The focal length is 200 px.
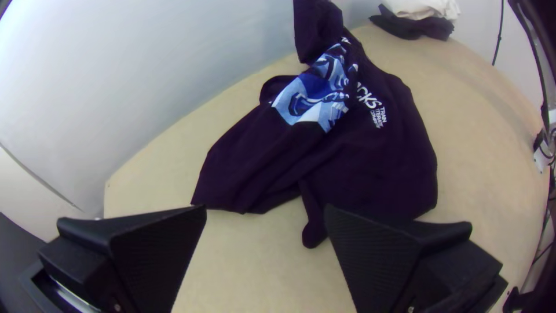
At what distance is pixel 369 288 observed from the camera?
0.059 m

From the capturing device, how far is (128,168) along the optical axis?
43.9 cm

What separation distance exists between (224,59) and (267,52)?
5.55 inches

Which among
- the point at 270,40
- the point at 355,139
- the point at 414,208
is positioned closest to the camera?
the point at 414,208

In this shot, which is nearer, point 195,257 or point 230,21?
point 195,257

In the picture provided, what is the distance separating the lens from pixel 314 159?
261 mm

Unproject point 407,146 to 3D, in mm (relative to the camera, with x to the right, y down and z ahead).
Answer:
(203, -20, 229)

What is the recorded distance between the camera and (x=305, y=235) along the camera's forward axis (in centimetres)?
22.4

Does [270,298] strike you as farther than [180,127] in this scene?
No

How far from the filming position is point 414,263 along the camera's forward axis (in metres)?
0.039

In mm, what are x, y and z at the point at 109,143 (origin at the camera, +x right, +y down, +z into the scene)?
(-510, -56, 514)

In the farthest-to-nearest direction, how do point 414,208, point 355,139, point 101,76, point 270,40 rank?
point 270,40, point 101,76, point 355,139, point 414,208

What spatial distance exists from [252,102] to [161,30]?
0.328m

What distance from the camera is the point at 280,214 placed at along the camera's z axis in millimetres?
259

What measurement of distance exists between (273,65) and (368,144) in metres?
0.338

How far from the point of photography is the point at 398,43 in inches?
15.49

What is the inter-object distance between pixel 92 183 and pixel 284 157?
0.754 metres

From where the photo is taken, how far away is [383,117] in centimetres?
25.2

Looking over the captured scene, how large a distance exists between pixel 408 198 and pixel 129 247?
27.4 centimetres

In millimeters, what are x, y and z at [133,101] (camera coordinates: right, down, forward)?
(-384, -173, 481)

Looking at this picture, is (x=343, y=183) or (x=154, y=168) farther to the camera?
(x=154, y=168)

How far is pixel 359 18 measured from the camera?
1.940 ft

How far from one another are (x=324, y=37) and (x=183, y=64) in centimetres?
38.9
